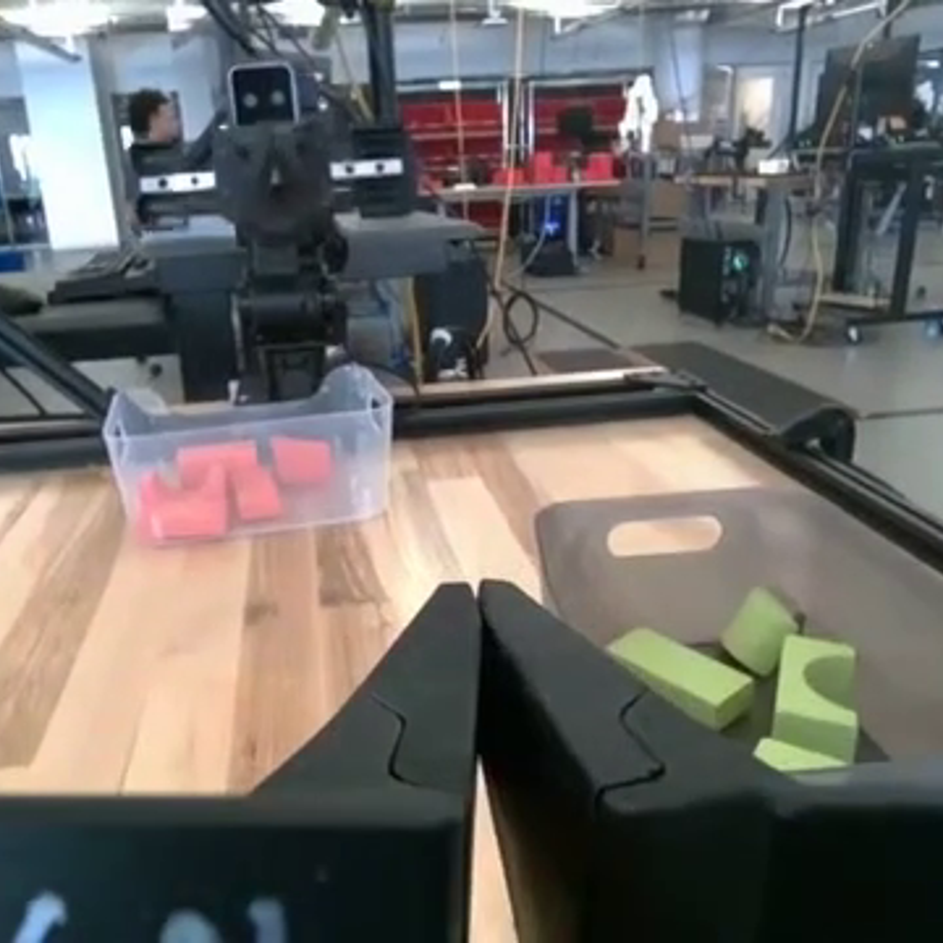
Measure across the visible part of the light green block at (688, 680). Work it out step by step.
Actual size ≈ 6.3 cm
Edges: (614, 643), (745, 709)
Size in pixels = √((745 − 614)² + (709 − 643)²) = 147 px
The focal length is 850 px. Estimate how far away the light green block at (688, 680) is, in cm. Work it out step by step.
Distance from the camera = focal length × actual size ÷ size in pixels = 850 × 6.3 ÷ 147 = 36.4 cm
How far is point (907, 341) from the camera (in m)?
4.344
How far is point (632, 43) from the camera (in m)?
4.794
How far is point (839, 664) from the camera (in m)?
0.357
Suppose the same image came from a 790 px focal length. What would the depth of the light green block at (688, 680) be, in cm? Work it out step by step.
Distance from the camera = focal length × actual size ÷ size in pixels = 790 × 6.3 ÷ 147 = 33.9 cm
